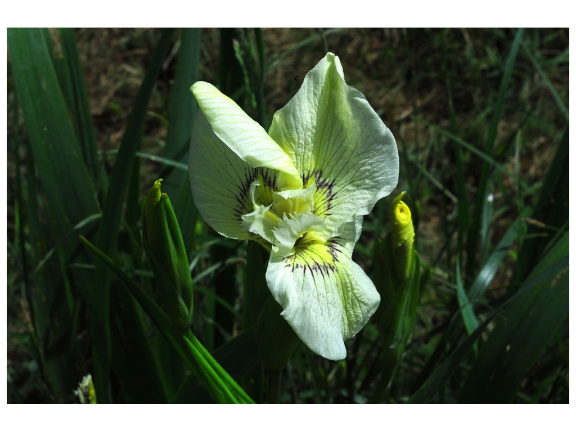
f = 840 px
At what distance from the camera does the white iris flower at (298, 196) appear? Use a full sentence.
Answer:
The distance from the camera to the white iris flower at (298, 196) is 12.5 inches.
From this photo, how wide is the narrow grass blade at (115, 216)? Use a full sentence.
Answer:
For the narrow grass blade at (115, 216), the width is 0.6 inches.
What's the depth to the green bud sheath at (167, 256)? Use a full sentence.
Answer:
Looking through the camera, the green bud sheath at (167, 256) is about 12.5 inches away.
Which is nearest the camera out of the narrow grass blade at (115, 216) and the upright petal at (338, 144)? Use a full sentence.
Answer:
Of the narrow grass blade at (115, 216) and the upright petal at (338, 144), the lower depth value goes to the upright petal.
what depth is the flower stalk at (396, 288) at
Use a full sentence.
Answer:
By my estimate, the flower stalk at (396, 288) is 14.0 inches from the camera.
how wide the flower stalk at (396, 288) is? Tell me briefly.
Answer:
The width of the flower stalk at (396, 288) is 0.7 inches.
